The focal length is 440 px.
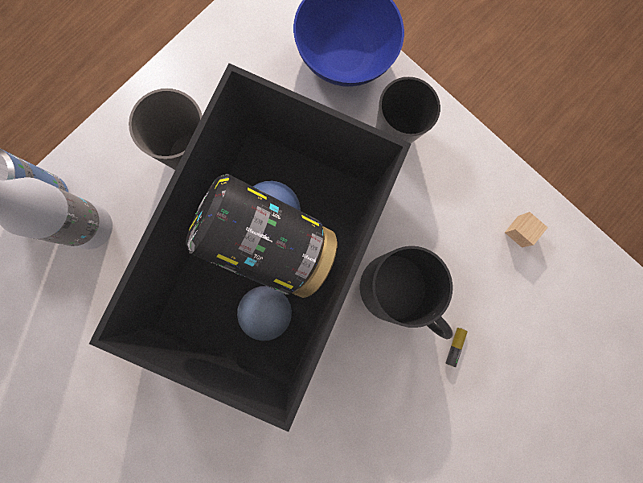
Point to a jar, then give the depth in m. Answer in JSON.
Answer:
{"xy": [261, 238], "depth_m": 0.387}

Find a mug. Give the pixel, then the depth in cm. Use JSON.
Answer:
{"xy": [409, 289], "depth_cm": 59.4}

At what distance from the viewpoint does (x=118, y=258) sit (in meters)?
0.582

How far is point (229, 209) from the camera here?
1.229 feet

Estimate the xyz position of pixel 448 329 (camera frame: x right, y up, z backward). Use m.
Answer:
(0.145, -0.101, -0.507)

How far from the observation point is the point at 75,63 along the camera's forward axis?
1.283 m

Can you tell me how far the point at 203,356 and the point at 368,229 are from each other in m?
0.255

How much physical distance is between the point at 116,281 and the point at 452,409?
471 mm

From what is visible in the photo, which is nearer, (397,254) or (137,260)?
(137,260)

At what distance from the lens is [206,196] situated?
1.393ft

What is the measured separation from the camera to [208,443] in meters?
0.561

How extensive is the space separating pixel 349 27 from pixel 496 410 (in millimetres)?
562

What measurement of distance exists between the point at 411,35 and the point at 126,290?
48.70 inches

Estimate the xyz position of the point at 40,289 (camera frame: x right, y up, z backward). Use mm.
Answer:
(-363, -62, -572)

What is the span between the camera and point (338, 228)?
1.965ft

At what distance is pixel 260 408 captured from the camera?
0.416 metres

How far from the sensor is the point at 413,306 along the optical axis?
591mm

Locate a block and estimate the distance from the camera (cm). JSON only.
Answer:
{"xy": [526, 229], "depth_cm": 58.3}

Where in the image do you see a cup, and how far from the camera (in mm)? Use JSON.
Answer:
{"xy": [164, 124], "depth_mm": 554}

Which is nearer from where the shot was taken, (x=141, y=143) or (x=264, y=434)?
(x=141, y=143)
